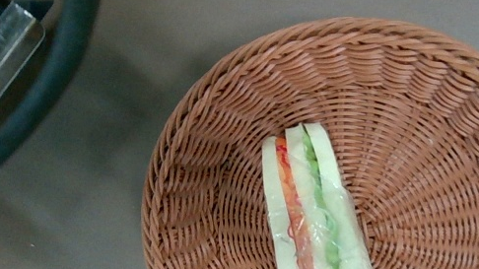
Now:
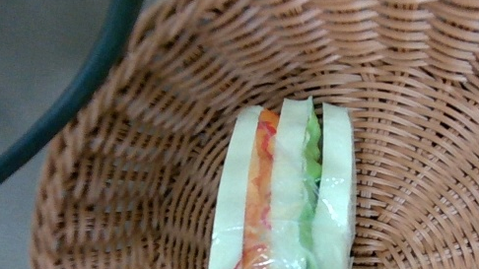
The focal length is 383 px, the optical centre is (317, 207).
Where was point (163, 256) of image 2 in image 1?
[222, 248]
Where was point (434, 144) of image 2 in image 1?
[373, 128]
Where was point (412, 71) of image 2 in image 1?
[347, 86]
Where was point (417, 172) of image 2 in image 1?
[368, 149]
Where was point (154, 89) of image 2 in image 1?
[194, 144]
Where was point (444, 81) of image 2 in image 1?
[369, 87]
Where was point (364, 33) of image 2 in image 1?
[310, 75]
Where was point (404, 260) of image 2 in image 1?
[375, 206]
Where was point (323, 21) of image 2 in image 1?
[283, 76]
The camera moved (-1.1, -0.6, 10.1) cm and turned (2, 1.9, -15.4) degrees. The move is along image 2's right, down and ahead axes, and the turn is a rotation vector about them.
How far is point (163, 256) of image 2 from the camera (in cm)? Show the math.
Same point in image 1: (222, 248)
Lens distortion: small
Without the rotation = (222, 248) rotated by (-2, -1.9, 15.4) degrees = (199, 233)
Disparity in x = 199 − 163 = 36 px
Pixels from centre = 199 − 317 = -118 px
Depth = (focal length × move right − pixels from centre × move ahead) / disparity = (383 × (-1.1) − (-118) × 10.1) / 36 = (-421.3 − (-1191.8)) / 36 = 770.5 / 36 = 21.4 cm
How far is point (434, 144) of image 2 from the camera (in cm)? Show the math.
Same point in image 1: (373, 128)
Lens distortion: small
Without the rotation = (373, 128) rotated by (-2, -1.9, 15.4) degrees = (377, 158)
Disparity in x = 377 − 434 = -57 px
Pixels from centre = 377 − 317 = 60 px
Depth = (focal length × move right − pixels from centre × move ahead) / disparity = (383 × (-1.1) − 60 × 10.1) / (-57) = (-421.3 − 606) / (-57) = -1027.3 / (-57) = 18.0 cm
